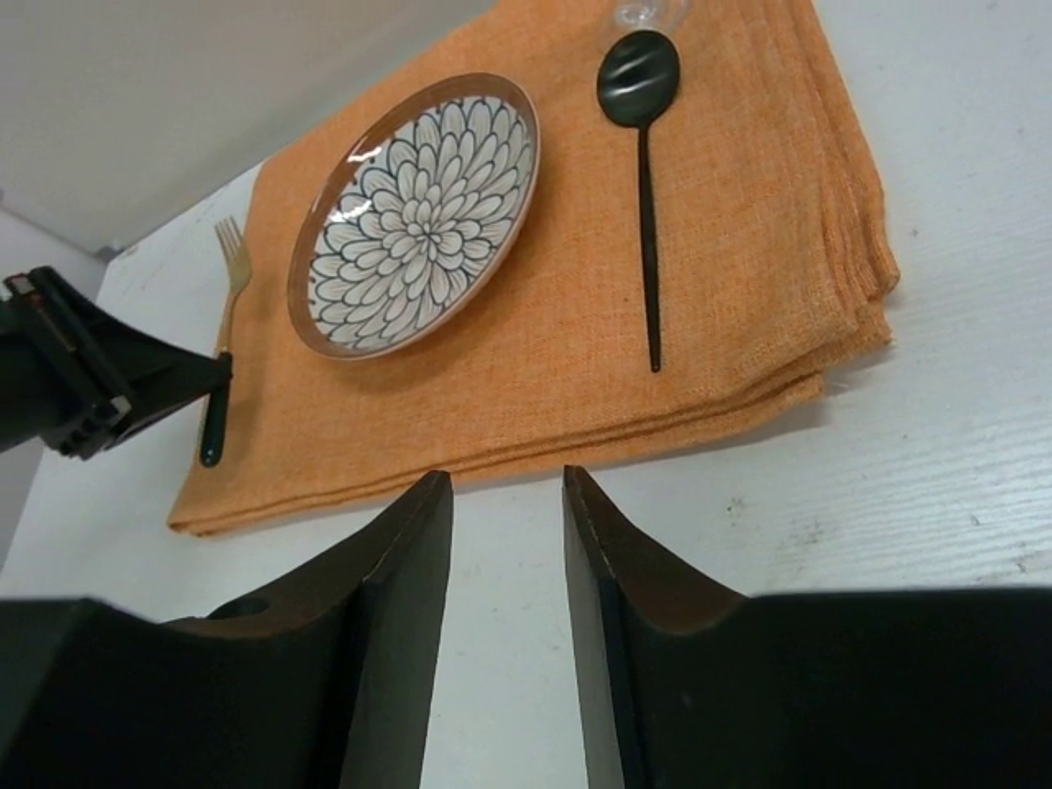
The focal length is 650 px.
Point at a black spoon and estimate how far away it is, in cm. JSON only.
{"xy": [641, 66], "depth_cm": 35.5}
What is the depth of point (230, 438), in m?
0.464
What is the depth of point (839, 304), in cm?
23.0
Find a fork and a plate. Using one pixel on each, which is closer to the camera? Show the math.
Fork: pixel (232, 242), depth ≈ 60.4 cm
Plate: pixel (415, 221), depth ≈ 43.7 cm
Comparison: 43.7 < 60.4
Closer: plate
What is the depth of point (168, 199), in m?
0.741
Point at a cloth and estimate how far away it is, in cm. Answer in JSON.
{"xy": [535, 382], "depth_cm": 32.4}
